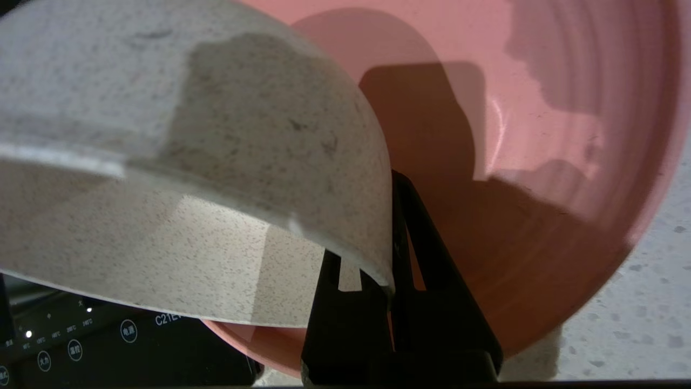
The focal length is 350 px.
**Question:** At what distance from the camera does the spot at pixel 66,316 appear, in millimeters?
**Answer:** about 234 millimeters

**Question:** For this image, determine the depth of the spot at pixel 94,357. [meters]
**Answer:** about 0.226 meters

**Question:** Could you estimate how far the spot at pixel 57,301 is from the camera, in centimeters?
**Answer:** about 23.5 centimeters

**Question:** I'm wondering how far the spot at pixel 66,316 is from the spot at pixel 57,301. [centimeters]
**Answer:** about 1.2 centimeters

